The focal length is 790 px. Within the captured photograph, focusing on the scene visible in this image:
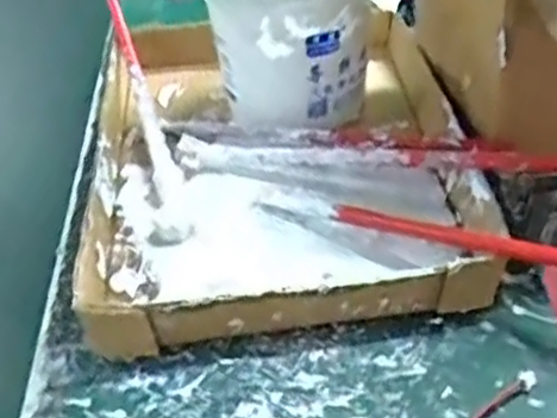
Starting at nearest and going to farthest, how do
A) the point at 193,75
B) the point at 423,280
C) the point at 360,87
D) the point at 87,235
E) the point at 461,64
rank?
the point at 423,280 < the point at 87,235 < the point at 461,64 < the point at 360,87 < the point at 193,75

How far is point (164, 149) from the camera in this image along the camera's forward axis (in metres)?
0.554

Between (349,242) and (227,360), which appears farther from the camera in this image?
(349,242)

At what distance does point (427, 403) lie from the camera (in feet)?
1.286

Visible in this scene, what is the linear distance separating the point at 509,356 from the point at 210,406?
0.517ft

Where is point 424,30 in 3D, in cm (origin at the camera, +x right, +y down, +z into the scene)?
(11.1, -13.6, 59.9)

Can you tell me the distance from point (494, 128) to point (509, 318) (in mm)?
179

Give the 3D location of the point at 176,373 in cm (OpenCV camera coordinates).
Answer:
(-5.4, 8.7, 42.4)

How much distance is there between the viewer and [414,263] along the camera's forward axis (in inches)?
18.43

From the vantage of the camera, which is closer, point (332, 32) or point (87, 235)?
point (87, 235)

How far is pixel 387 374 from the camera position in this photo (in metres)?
0.408

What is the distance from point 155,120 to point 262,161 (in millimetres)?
90

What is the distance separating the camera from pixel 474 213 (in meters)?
0.468

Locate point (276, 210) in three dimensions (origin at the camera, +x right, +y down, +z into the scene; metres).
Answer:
(-0.001, 0.001, 0.510)

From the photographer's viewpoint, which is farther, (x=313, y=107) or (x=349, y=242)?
(x=313, y=107)

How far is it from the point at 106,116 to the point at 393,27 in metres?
0.249

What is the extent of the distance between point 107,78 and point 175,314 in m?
0.264

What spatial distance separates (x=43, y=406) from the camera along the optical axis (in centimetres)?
41.9

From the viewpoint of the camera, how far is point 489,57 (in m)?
0.479

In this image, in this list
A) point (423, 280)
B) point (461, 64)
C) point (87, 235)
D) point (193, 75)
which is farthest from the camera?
point (193, 75)

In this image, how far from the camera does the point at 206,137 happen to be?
57.5cm

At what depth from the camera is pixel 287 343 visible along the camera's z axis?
431 millimetres

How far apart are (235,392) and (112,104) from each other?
28.0 centimetres
